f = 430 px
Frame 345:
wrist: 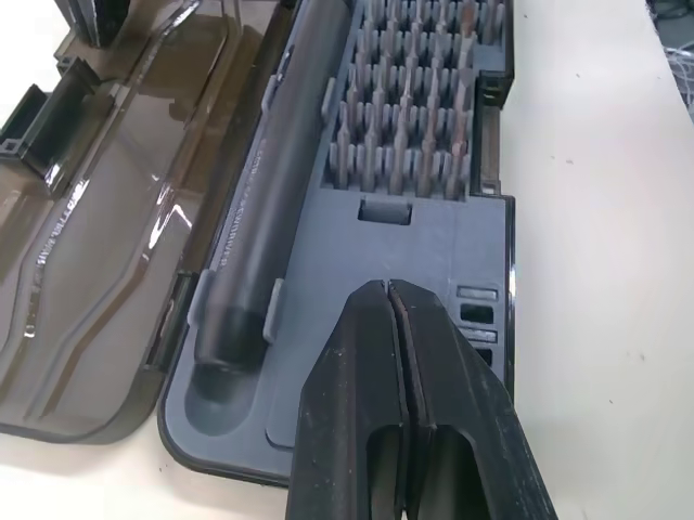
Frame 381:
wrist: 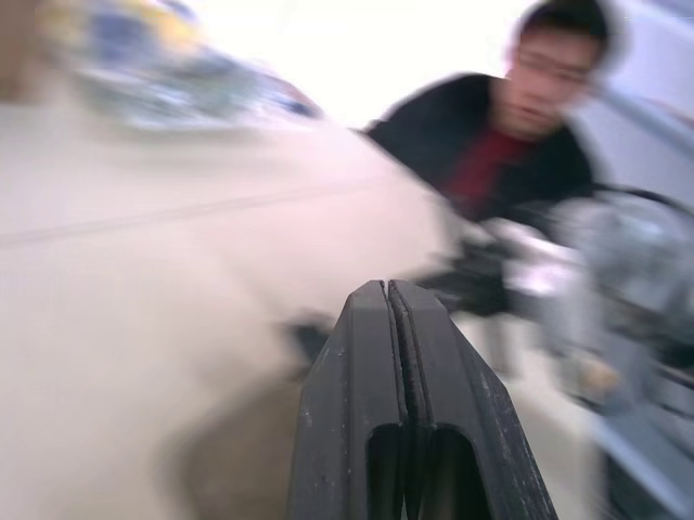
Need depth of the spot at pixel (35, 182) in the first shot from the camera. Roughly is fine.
15 cm
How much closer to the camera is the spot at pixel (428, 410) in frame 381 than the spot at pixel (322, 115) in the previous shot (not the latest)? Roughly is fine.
7 cm
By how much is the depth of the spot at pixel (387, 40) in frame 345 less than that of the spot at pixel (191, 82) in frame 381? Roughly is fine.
28 cm
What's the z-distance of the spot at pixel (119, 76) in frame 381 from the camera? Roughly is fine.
39 cm
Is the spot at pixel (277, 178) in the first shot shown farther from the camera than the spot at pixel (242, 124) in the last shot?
nope
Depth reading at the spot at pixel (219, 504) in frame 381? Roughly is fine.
18 cm
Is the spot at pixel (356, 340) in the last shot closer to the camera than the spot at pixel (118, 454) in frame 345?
yep
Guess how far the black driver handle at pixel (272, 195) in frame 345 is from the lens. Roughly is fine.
11 cm
